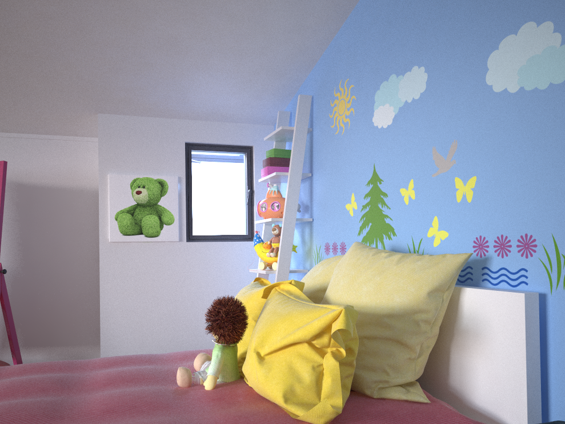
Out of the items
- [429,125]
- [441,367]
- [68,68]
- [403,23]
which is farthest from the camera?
[68,68]

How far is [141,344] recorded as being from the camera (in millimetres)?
3299

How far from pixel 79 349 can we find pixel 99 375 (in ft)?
5.85

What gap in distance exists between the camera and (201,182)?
3.58 metres

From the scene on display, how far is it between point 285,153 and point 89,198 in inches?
58.2

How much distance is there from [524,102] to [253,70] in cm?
180

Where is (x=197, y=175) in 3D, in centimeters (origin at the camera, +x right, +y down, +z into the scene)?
(-59, -25, 358)

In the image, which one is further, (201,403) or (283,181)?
(283,181)

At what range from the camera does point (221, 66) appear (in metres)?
2.95

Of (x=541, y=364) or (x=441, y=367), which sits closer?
(x=541, y=364)

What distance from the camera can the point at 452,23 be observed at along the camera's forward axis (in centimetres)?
187

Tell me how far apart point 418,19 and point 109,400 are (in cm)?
181

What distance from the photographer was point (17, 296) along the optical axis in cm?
340

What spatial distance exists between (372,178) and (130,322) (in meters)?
1.90

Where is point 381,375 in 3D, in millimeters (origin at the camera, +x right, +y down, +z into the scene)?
(313, 516, 1575)

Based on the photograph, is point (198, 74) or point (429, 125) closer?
point (429, 125)

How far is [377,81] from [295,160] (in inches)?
30.8

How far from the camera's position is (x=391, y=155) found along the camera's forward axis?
2.23 m

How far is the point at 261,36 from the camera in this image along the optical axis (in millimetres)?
2725

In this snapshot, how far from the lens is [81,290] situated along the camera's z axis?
3540 millimetres

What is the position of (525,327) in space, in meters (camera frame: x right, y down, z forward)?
(0.68, 0.32, 1.40)

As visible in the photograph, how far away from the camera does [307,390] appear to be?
1.44 metres

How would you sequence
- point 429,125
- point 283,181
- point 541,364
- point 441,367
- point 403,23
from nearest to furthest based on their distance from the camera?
point 541,364 → point 441,367 → point 429,125 → point 403,23 → point 283,181
